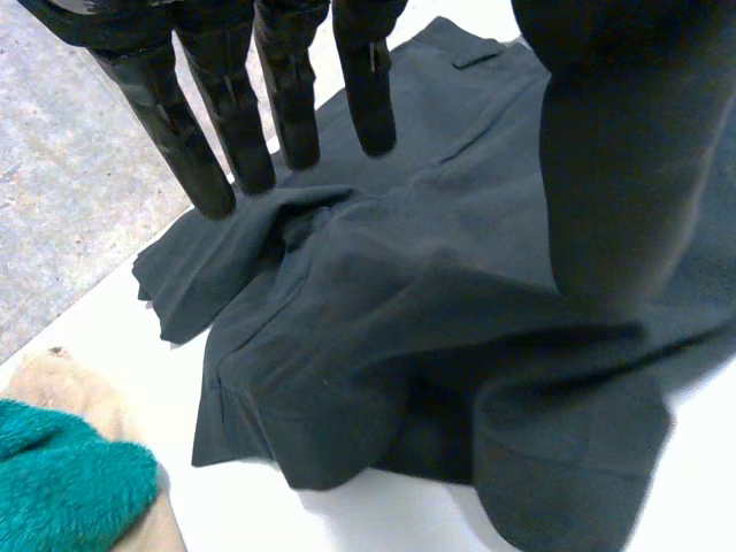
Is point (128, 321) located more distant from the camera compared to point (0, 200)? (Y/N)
N
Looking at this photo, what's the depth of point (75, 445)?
approximately 21.6 centimeters
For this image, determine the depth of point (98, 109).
approximately 50.9 centimeters
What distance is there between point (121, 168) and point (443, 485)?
approximately 53.3 centimeters
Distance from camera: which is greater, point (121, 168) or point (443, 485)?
point (121, 168)
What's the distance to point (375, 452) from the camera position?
approximately 18.2 centimeters
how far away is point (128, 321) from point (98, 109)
approximately 27.3 centimeters
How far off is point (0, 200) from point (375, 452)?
approximately 50.4 centimeters
